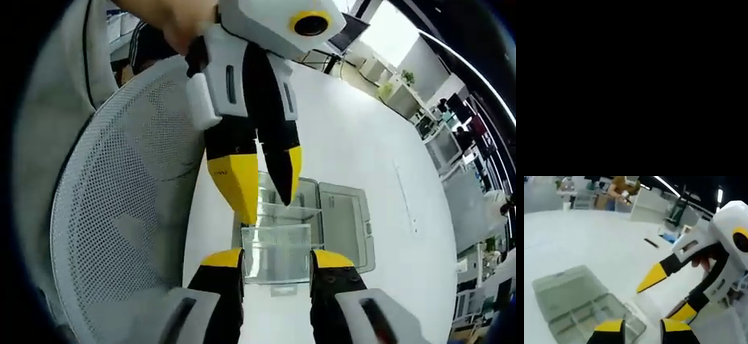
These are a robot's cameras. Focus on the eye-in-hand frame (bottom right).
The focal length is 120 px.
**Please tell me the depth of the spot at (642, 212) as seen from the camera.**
About 122.3 centimetres.

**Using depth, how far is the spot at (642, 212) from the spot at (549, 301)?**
About 123.5 centimetres.

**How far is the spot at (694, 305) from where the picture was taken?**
About 12.1 centimetres.

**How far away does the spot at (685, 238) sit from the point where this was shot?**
About 13.8 centimetres.

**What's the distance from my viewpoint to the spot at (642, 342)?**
About 21.7 centimetres.

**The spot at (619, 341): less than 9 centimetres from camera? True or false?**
True.

